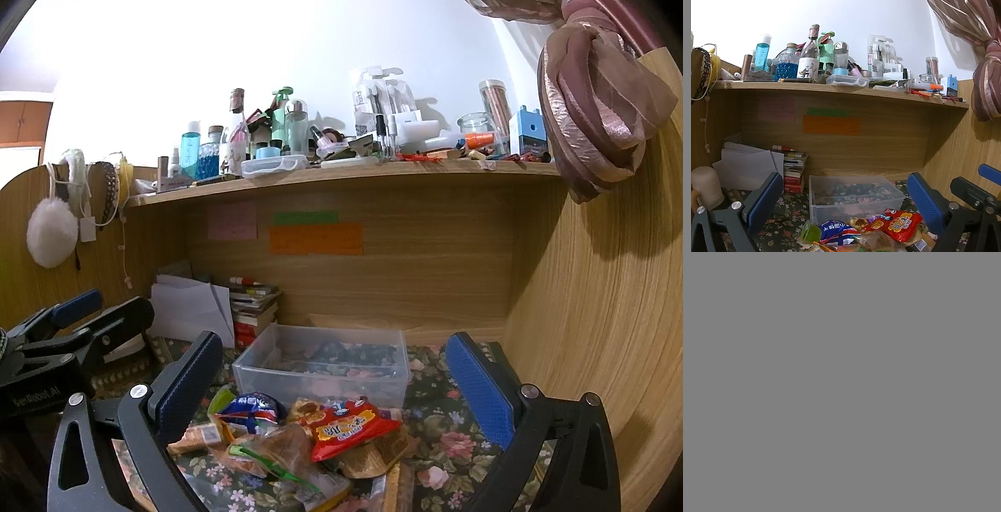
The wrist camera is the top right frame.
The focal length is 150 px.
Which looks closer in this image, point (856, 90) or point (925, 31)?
point (856, 90)

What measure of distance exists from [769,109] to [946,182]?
703 millimetres

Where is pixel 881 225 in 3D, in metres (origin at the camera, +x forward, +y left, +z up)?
(0.256, -0.074, -0.205)

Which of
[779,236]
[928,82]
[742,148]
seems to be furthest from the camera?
[928,82]

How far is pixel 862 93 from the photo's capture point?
0.312 m

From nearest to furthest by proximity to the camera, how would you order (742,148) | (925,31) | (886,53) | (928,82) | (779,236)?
(779,236)
(742,148)
(928,82)
(886,53)
(925,31)

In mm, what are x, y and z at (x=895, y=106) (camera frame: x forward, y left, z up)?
(548, -189, 76)

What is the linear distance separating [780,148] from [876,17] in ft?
2.140

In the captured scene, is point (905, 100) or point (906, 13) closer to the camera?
point (905, 100)

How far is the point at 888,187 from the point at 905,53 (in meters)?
0.528

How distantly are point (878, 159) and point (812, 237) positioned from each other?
15.64 inches

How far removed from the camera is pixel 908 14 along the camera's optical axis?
520 millimetres

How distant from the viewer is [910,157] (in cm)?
58.7

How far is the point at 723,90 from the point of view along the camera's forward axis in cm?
33.2

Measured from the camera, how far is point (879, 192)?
485 millimetres

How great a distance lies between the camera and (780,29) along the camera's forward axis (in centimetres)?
46.5

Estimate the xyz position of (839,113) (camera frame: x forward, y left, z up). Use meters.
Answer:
(0.525, 0.022, 0.042)

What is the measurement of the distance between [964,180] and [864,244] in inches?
7.99

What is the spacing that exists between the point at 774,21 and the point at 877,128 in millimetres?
607

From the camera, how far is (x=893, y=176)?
58.9cm

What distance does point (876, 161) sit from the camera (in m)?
0.569

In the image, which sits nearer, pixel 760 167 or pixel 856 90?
pixel 856 90

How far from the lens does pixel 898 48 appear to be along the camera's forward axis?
21.22 inches
